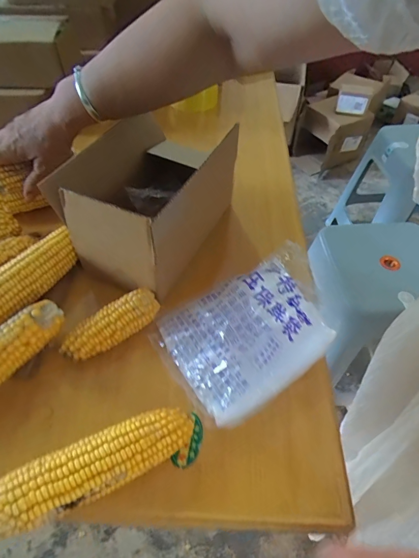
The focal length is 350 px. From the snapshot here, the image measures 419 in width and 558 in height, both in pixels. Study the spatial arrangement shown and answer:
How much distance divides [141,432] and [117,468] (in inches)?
1.20

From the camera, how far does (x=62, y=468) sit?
269mm

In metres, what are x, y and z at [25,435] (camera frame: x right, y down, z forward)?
(-0.173, 0.147, 0.332)

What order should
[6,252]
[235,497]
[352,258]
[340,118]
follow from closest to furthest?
[235,497], [6,252], [352,258], [340,118]

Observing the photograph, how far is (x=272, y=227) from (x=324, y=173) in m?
1.28

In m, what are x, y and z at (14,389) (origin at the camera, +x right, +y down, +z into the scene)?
(-0.193, 0.109, 0.350)

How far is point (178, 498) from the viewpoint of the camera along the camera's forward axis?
29.9 cm

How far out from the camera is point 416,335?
1.563 ft

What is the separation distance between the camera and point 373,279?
915 mm

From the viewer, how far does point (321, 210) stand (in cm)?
154.6

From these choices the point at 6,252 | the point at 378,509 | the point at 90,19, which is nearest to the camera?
the point at 6,252

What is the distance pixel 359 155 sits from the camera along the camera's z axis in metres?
1.72

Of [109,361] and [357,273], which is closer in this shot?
[109,361]

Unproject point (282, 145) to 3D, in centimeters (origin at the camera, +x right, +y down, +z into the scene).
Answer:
(13.3, -24.4, 64.5)

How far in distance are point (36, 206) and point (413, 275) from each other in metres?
0.89

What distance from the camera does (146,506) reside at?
29.4 centimetres

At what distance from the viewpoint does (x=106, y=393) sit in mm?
356

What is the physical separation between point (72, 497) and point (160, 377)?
0.13 meters

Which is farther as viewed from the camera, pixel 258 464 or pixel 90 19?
pixel 90 19

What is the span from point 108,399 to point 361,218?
1.49 m

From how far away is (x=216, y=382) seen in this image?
331 mm

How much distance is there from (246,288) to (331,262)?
23.53 inches

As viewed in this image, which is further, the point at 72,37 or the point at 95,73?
the point at 72,37
